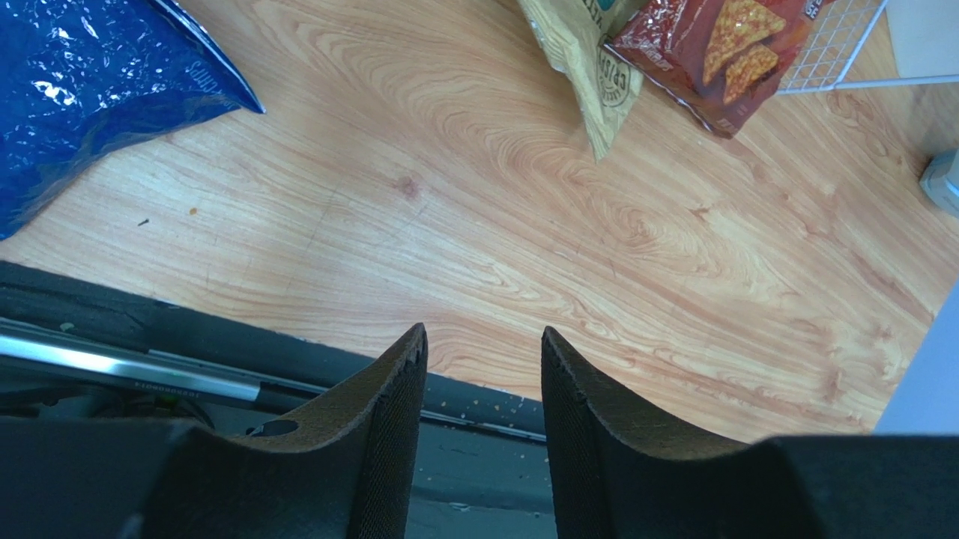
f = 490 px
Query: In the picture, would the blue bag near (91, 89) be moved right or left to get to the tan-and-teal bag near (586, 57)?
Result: right
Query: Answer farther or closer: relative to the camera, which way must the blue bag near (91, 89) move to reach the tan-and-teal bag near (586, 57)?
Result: farther
